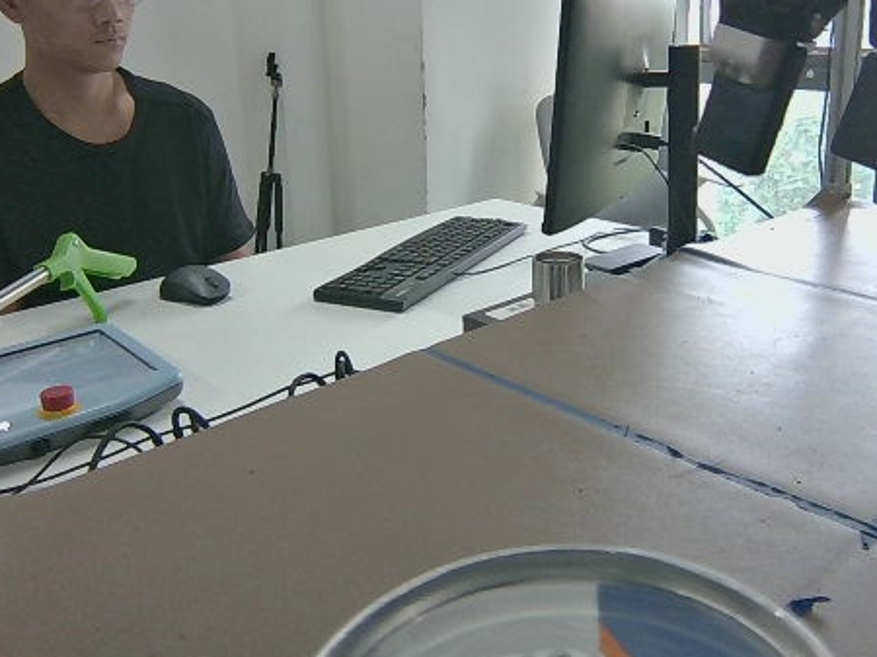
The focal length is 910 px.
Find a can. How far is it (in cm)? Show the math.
Position in the image: (542, 622)
Edge pixels: (345, 623), (803, 623)
Size in pixels = 803 - 345 = 458 px
Actual size ≈ 22.7 cm
Depth = focal length × actual size / size in pixels = 910 × 22.7 / 458 = 45.1 cm
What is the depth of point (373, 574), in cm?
49.3
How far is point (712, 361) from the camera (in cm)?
76.9
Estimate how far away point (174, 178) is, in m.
1.402
